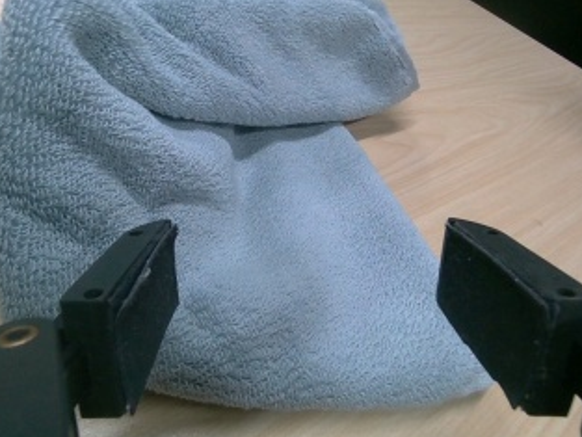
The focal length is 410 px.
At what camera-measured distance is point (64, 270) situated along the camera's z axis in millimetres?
99

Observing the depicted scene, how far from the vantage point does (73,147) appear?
0.116 metres

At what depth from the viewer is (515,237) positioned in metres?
0.252

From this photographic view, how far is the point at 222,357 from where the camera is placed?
126 millimetres

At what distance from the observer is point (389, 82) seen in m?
0.258

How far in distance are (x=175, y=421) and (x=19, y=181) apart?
0.292 feet

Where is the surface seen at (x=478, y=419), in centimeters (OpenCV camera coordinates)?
(7.5, 8.0, 16.4)

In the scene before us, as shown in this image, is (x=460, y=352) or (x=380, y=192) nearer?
(x=460, y=352)

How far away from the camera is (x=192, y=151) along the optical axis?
5.86 inches

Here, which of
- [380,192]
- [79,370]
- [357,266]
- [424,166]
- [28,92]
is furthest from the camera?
[424,166]

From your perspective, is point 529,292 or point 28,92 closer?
point 529,292

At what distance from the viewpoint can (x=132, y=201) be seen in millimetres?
129

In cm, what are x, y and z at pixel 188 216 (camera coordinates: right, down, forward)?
(-3.8, -0.1, 14.9)

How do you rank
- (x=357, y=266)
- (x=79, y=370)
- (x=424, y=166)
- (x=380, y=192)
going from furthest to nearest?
(x=424, y=166) > (x=380, y=192) > (x=357, y=266) > (x=79, y=370)

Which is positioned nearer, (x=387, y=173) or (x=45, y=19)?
(x=45, y=19)

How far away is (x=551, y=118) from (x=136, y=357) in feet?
1.475

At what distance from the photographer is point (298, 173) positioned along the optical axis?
211 millimetres

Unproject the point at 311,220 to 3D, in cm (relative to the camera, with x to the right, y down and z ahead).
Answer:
(0.9, 0.1, 19.3)

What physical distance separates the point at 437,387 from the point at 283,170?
120 mm

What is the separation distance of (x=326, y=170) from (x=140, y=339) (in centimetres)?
16.4

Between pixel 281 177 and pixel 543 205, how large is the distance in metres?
0.199

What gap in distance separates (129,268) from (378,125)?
0.247 m

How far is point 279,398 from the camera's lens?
134 mm
